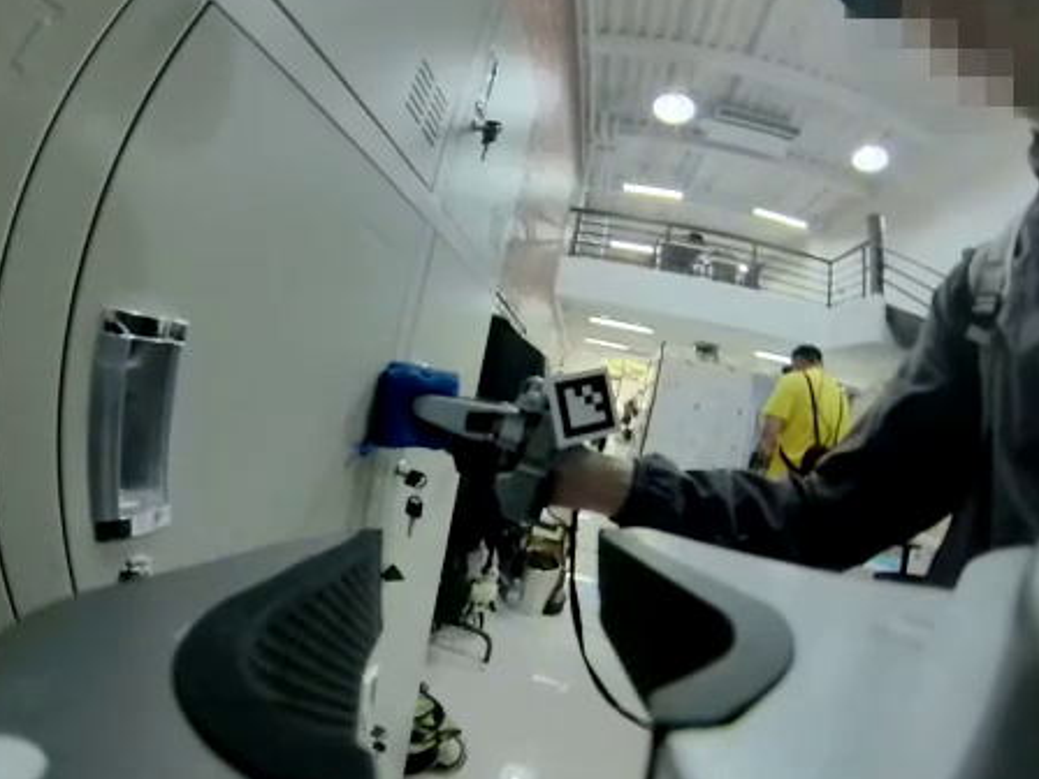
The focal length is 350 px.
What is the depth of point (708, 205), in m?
4.52
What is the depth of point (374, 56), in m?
0.20
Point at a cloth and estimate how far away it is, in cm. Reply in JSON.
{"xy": [402, 399], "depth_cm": 31.5}
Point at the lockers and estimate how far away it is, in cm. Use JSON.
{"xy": [235, 246], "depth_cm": 15.4}
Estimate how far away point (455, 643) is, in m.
1.21
